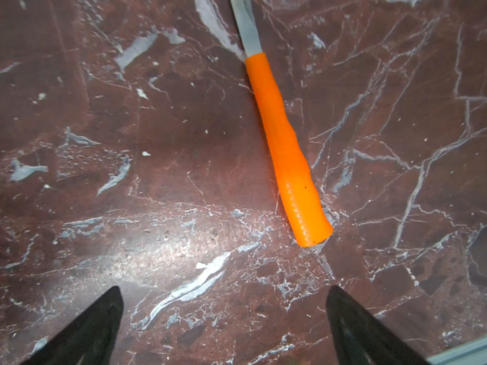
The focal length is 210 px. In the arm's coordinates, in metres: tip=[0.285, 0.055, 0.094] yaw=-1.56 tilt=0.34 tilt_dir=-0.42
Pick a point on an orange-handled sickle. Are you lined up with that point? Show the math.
Orange-handled sickle: pixel (300, 198)
Spot straight below the gripper: (211, 227)
Offset right in the picture ≈ 0.068 m
Offset up in the picture ≈ 0.027 m
Picture right, in the arm's axes = (cos(yaw), sin(yaw)) = (cos(-1.56), sin(-1.56)) = (0.011, -1.000)
Picture up, in the arm's axes = (-sin(yaw), cos(yaw)) = (1.000, 0.011)
Move = offset right * picture right + offset up * picture up = 0.068 * (0.011, -1.000) + 0.027 * (1.000, 0.011) = (0.028, -0.068) m
New position = tip + move = (0.285, 0.055) + (0.028, -0.068) = (0.313, -0.013) m
Length of the move = sqrt(0.028^2 + (-0.068)^2) = 0.074 m
Lined up (within 0.02 m)? 0.074 >= 0.02, so no
